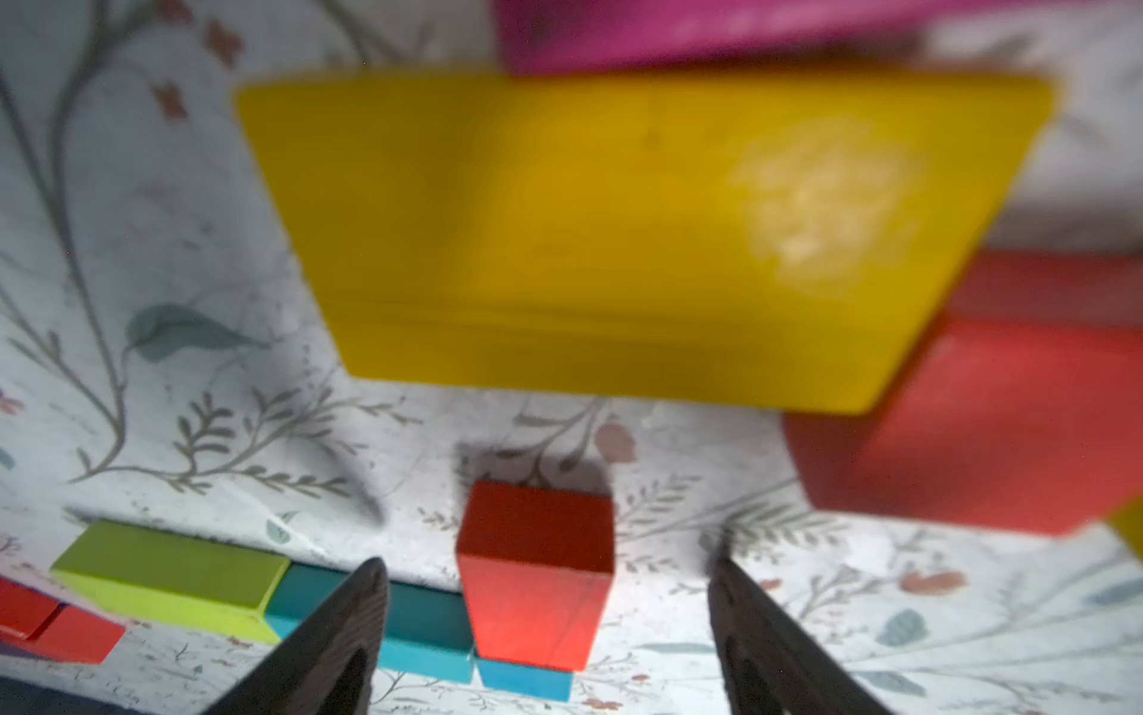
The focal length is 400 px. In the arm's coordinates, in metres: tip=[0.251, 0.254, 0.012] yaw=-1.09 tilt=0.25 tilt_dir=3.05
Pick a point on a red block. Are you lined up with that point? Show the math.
Red block: at (534, 606)
Going straight down, the gripper lands at: (556, 578)
Offset right in the image ≈ -0.003 m
Offset up in the image ≈ 0.007 m (measured in the arm's xy plane; from this camera angle, the point appears below the landing spot)
Image right, in the arm's axes = (cos(yaw), sin(yaw)) = (cos(-1.09), sin(-1.09)) = (0.462, -0.887)
Image up, in the arm's axes = (-sin(yaw), cos(yaw)) = (0.887, 0.462)
Move = offset right * image right + offset up * image up = -0.003 * (0.462, -0.887) + 0.007 * (0.887, 0.462) = (0.005, 0.006) m
New position = tip + move = (0.251, 0.254) + (0.005, 0.006) = (0.256, 0.260) m
Length of the move = sqrt(0.005^2 + 0.006^2) = 0.008 m
Lined up (within 0.02 m)? 0.008 < 0.02, so yes
